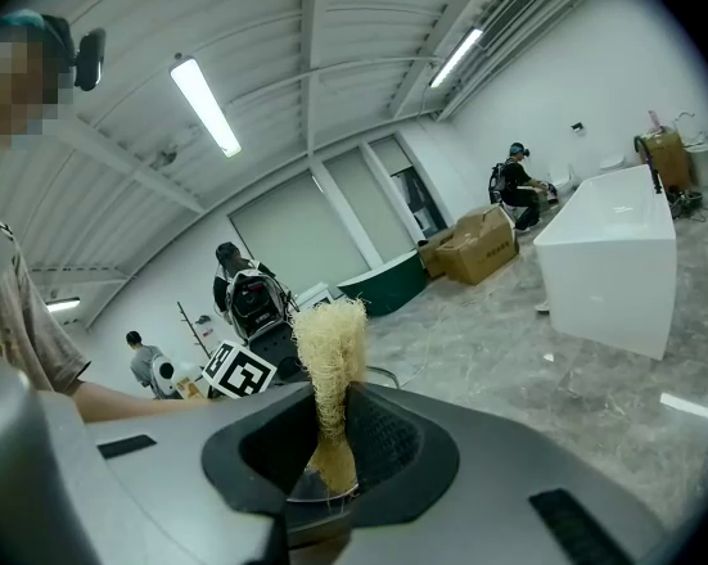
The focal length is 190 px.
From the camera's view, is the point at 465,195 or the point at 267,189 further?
the point at 465,195

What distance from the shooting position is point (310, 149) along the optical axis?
8.977 feet

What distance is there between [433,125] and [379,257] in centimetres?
316.1

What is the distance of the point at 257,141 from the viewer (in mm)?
2119

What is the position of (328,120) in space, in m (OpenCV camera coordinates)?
(-0.345, -2.516, 2.493)

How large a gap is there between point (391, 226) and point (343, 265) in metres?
1.096

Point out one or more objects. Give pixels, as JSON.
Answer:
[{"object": "scrubber", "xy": [328, 364]}]

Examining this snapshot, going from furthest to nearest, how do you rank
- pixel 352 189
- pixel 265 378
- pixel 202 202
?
pixel 352 189
pixel 202 202
pixel 265 378

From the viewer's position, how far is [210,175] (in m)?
2.062

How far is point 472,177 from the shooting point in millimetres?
3507

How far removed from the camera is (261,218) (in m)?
2.909

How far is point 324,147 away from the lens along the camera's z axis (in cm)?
299.8

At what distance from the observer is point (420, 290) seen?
272.9 centimetres

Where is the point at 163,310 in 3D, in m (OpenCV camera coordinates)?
(-3.193, 0.448, 2.392)

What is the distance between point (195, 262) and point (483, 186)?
5669mm

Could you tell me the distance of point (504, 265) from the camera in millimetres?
1997

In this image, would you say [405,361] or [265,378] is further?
[405,361]

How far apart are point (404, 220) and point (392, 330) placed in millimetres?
2101
